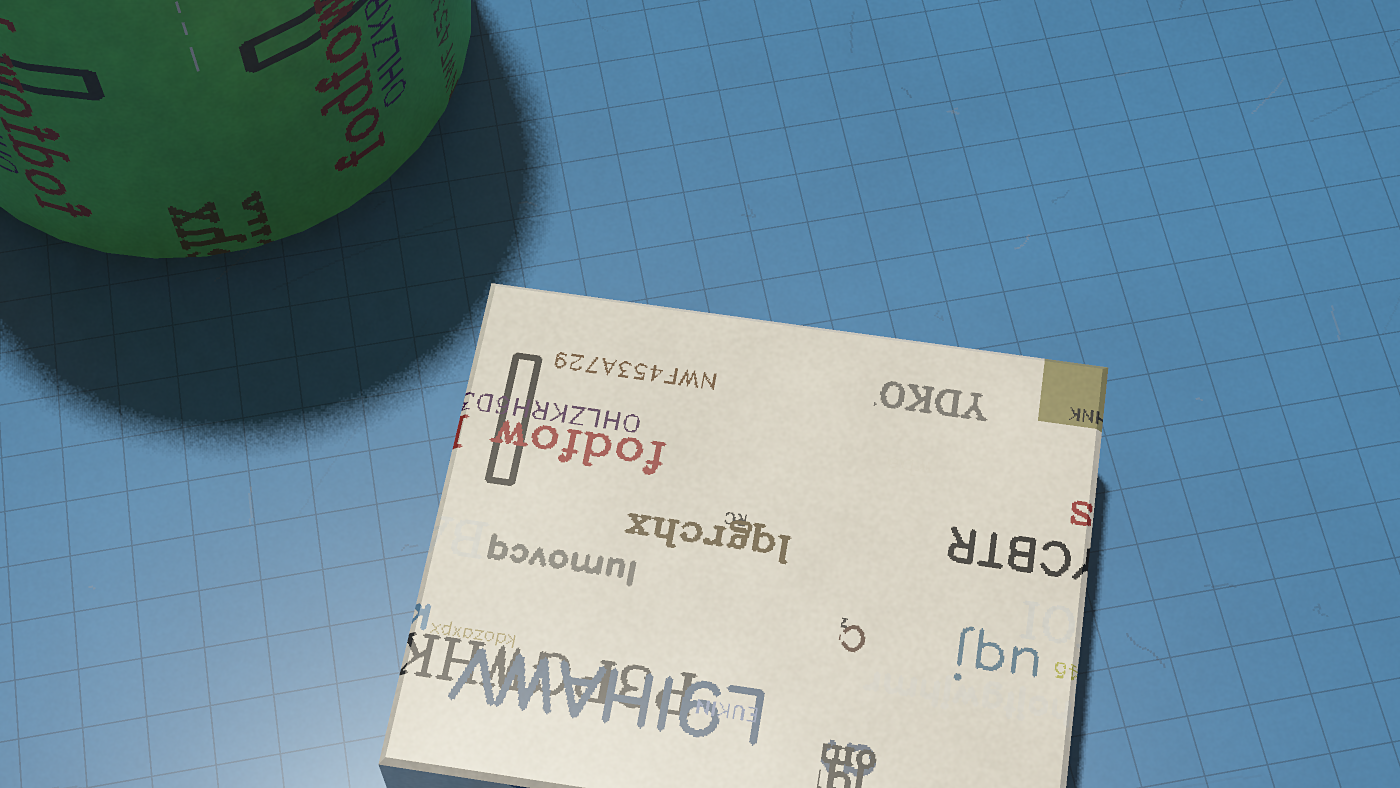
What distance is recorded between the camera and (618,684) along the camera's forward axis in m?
0.314

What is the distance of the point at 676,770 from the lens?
1.014ft

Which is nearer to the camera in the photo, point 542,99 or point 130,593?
point 130,593

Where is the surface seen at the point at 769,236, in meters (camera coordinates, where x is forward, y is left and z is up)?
(0.376, -0.010, 0.023)

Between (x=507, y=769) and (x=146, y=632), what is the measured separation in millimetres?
66

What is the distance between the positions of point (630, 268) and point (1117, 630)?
0.290ft

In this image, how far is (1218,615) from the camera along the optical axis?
34.7 centimetres

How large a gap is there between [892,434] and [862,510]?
1.2cm

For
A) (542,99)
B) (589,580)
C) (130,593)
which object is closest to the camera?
(589,580)

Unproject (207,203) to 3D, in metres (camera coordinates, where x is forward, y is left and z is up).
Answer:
(0.357, 0.069, 0.027)

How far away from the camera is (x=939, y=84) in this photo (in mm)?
388

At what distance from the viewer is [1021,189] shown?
0.379m

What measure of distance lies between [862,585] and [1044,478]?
0.028 m

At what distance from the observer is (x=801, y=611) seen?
12.55 inches

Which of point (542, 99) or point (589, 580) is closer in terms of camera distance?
point (589, 580)

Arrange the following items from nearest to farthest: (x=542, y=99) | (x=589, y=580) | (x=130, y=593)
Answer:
(x=589, y=580), (x=130, y=593), (x=542, y=99)

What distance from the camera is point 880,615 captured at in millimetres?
318

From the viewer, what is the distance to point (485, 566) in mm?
322

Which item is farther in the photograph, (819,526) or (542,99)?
(542,99)

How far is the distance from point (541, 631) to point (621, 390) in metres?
0.035

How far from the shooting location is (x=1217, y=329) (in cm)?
36.8

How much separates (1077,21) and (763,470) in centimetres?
10.7

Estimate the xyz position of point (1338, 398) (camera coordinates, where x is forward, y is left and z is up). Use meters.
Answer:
(0.362, -0.091, -0.001)
